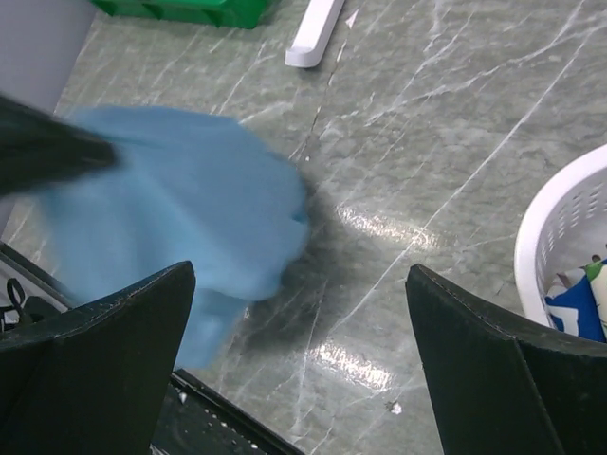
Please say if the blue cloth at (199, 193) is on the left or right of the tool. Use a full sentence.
Compared with the jaws, the blue cloth at (199, 193) is off to the left.
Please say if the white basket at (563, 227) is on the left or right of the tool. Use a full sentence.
Compared with the jaws, the white basket at (563, 227) is off to the right.
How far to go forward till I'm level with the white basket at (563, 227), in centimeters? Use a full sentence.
In the pointing direction, the distance still to close between the jaws and the white basket at (563, 227) is 7.6 cm.
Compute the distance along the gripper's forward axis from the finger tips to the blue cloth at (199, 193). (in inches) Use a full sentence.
The approach depth from the fingertips to the blue cloth at (199, 193) is about 3.6 in.
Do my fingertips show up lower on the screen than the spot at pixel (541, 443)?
No.
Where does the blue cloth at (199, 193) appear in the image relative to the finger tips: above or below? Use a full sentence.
The blue cloth at (199, 193) appears above the finger tips in the image.
